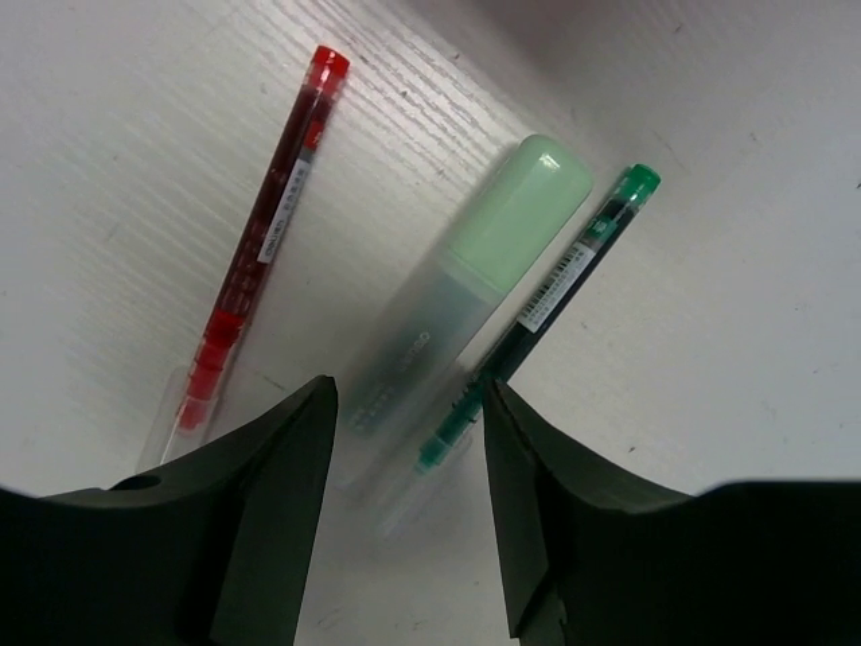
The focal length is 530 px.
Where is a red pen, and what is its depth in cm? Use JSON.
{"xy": [285, 178], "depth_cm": 14.3}
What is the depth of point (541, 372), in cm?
17.2
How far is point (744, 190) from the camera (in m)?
0.165
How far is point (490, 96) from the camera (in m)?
0.148
